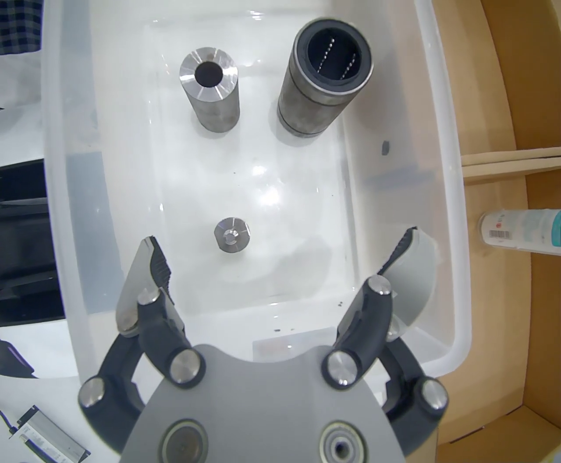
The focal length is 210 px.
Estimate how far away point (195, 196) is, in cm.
18.4
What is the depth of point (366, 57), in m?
0.123
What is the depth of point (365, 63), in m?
0.123
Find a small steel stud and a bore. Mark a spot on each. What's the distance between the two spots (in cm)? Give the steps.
Small steel stud: at (232, 234), depth: about 13.8 cm
Bore: at (208, 74), depth: about 13.7 cm
Difference in the image plane: about 10.9 cm
Depth difference = 13.8 - 13.7 = 0.1 cm
Total distance = sqrt(difference in the image plane^2 + depth difference^2) = sqrt(10.9^2 + 0.1^2) = 10.9 cm
